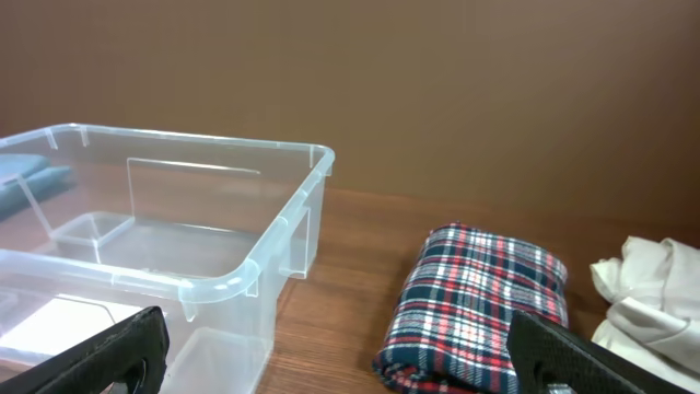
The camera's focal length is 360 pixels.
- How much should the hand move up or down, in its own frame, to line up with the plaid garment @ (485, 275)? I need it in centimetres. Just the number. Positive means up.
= -14.2
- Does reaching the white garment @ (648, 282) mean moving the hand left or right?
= right
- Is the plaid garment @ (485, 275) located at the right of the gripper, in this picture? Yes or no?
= yes
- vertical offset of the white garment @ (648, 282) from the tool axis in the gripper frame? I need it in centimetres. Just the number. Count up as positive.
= -14.4
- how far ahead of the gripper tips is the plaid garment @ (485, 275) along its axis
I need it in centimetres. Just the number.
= 21.0
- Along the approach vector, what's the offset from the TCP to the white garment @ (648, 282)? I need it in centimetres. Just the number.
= 20.1
